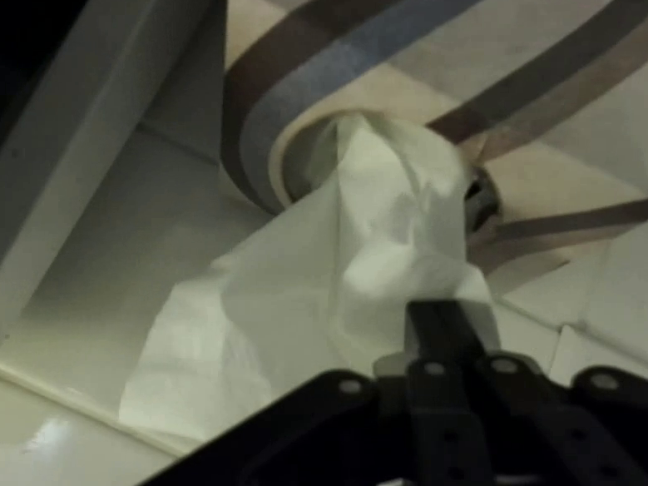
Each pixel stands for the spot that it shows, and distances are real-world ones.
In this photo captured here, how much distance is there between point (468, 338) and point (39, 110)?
0.12 m

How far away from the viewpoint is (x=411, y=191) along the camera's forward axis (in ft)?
0.51

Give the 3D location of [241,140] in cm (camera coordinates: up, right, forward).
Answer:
(3.2, -2.6, 19.4)

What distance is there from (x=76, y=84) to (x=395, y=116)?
3.41 inches

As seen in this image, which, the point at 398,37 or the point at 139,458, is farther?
the point at 139,458

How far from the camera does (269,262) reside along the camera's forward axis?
0.569 feet

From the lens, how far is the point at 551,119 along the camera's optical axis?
14.2 centimetres

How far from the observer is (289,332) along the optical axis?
17.3 cm

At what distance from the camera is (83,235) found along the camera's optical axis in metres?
0.23

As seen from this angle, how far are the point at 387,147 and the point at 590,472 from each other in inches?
3.65

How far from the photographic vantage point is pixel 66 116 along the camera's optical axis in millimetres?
165

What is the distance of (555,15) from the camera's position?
14.9 cm

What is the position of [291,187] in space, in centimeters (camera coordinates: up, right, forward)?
(1.9, -1.1, 20.6)

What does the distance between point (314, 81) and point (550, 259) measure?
90 mm

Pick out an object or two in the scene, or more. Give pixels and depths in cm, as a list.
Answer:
- tissue box [539,121]: 14.1 cm
- white paper towel [382,235]: 15.5 cm

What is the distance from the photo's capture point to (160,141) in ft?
0.82

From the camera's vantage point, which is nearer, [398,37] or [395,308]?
[398,37]

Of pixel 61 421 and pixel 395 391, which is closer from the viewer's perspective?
pixel 395 391
